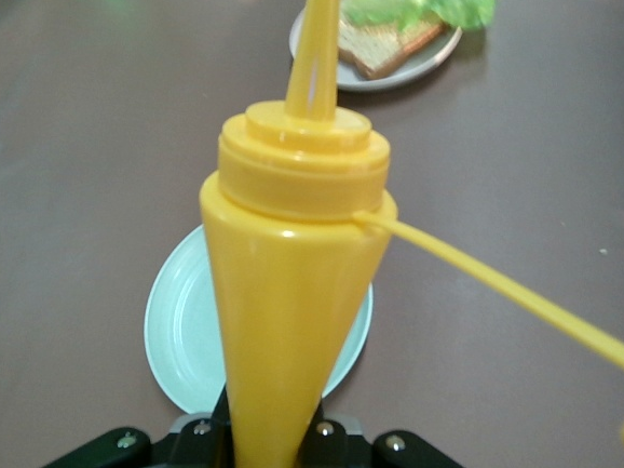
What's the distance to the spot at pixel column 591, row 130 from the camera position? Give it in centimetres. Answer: About 39 centimetres from the camera.
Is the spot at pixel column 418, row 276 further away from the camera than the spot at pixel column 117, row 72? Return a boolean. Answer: false
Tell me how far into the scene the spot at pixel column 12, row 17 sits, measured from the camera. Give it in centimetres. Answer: The depth is 76 centimetres.
